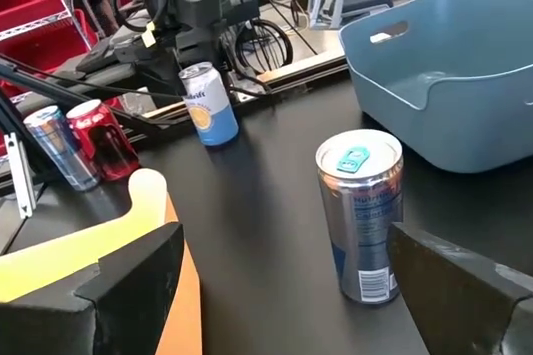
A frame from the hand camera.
Q1. Where, right or left, would the blue bin near column 462, row 83 be in a top-bottom flipped copy of the picture? Answer in JSON.
A1. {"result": "right"}

Q2. After a top-bottom mirror of this image, would the part of the blue bin near column 462, row 83 sit in the left or right half? Answer in JSON.
A2. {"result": "right"}

